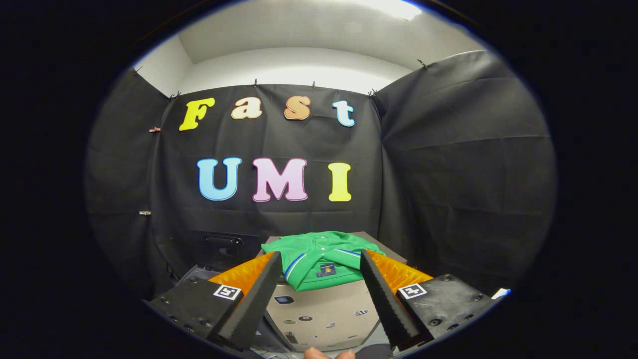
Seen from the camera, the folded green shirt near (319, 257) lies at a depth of 32.7 centimeters.
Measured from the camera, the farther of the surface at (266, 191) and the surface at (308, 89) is the surface at (308, 89).
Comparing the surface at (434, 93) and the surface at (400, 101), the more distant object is the surface at (400, 101).
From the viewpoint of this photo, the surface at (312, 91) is 114.2 centimeters away.
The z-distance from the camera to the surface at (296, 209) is 101.2 centimeters.
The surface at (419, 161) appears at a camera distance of 79.3 centimeters.
